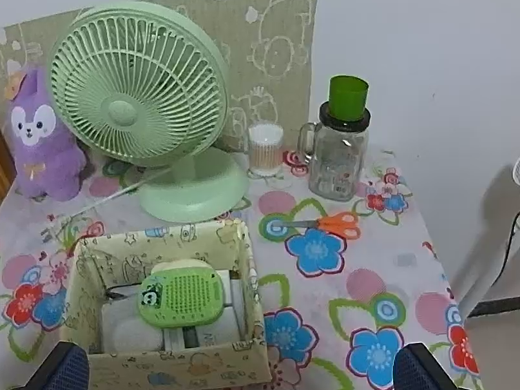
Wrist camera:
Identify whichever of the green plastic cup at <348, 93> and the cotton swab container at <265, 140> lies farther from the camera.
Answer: The cotton swab container.
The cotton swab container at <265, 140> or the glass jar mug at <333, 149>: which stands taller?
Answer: The glass jar mug.
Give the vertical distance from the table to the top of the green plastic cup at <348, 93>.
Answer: 18.6cm.
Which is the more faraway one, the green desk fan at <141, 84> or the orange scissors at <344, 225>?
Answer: The orange scissors.
